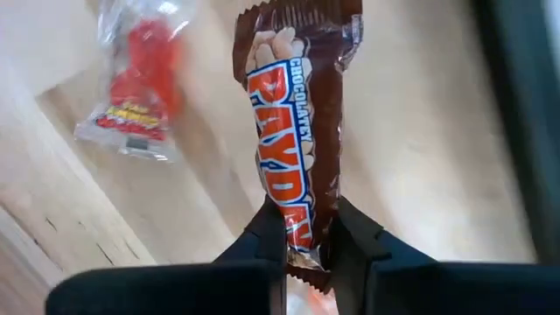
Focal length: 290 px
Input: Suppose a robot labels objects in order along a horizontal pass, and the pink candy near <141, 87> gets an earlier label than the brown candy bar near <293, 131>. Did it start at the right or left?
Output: left
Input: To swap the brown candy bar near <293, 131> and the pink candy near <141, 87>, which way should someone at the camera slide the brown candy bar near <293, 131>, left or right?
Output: left
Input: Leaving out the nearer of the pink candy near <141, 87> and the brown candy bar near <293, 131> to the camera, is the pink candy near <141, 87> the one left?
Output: yes
